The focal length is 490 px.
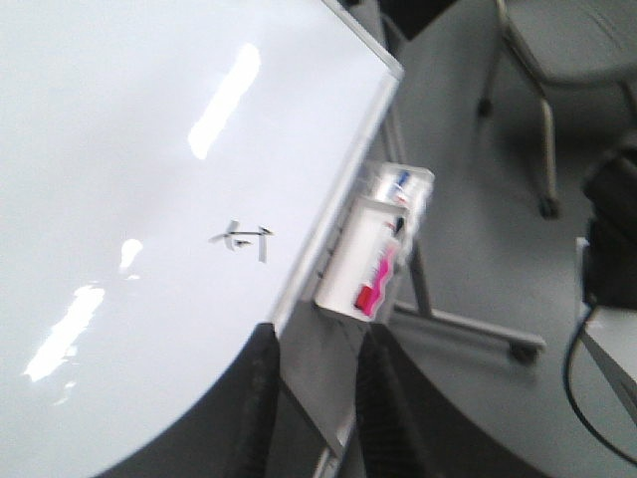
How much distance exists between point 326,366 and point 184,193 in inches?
15.34

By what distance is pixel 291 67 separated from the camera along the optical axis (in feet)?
2.017

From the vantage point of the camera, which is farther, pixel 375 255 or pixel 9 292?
pixel 375 255

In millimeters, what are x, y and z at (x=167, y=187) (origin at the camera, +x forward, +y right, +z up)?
(478, -147, 31)

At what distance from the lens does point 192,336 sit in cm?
45.7

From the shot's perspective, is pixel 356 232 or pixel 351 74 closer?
pixel 351 74

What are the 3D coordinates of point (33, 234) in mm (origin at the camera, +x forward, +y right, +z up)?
(401, -232, -12)

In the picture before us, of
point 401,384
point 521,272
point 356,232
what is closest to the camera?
point 401,384

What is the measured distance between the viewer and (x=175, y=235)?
47.2cm

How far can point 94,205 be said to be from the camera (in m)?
0.434

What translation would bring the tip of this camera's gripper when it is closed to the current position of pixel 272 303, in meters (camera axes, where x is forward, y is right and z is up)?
(0.400, -0.049, -0.056)

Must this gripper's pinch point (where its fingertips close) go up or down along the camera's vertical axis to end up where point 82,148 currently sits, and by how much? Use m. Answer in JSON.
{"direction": "up", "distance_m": 0.095}

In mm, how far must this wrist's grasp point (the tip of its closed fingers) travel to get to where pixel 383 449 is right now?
29

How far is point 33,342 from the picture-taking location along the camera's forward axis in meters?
0.384

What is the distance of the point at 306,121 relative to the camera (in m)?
0.608

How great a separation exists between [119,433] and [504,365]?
116.2 cm

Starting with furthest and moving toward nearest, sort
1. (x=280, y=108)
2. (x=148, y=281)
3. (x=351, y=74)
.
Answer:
1. (x=351, y=74)
2. (x=280, y=108)
3. (x=148, y=281)

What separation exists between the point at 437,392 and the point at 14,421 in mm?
393

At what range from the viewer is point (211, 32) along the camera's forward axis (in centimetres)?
55.3

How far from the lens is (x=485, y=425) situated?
125.0 cm

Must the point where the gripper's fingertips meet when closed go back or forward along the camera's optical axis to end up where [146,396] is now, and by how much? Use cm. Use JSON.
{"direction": "forward", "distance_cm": 30.6}

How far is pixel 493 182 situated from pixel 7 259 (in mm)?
1628

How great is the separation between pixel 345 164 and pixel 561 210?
1.233 m

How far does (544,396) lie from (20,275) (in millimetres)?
1254

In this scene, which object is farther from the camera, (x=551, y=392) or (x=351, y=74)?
(x=551, y=392)

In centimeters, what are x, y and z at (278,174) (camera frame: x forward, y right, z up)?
(56.2, -4.7, 5.1)

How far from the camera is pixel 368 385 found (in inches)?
4.13
